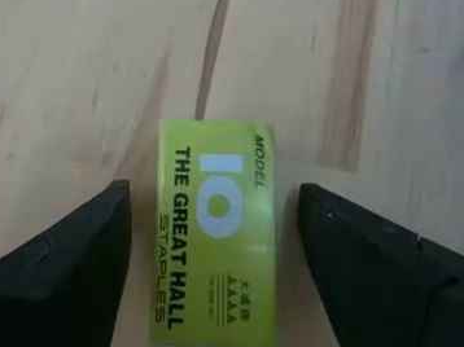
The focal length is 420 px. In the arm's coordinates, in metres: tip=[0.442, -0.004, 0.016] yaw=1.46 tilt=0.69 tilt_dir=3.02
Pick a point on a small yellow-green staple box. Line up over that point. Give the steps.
Small yellow-green staple box: at (214, 235)
Going straight down, the gripper lands at: (217, 201)
Offset right in the image ≈ -0.002 m
Offset up in the image ≈ -0.009 m
Image right, in the arm's axes = (cos(yaw), sin(yaw)) = (cos(1.46), sin(1.46)) = (0.111, 0.994)
Image up, in the arm's axes = (-sin(yaw), cos(yaw)) = (-0.994, 0.111)
Move = offset right × image right + offset up × image up = -0.002 × (0.111, 0.994) + (-0.009) × (-0.994, 0.111) = (0.009, -0.003) m
Target = tip + move = (0.442, -0.004) + (0.009, -0.003) = (0.451, -0.007) m
Distance to move = √(0.009² + (-0.003)²) = 0.009 m
Lined up already (within 0.02 m)? 0.009 < 0.02, so yes
